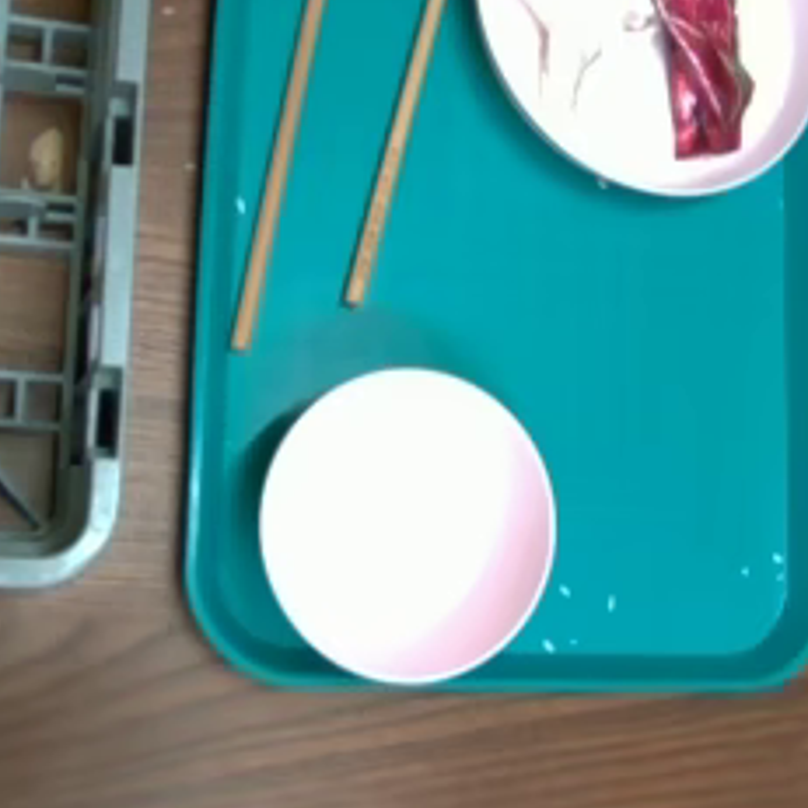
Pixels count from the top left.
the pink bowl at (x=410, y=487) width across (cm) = 12
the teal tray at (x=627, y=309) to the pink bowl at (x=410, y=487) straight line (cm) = 14
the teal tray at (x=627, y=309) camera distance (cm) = 53
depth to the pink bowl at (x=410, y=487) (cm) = 46
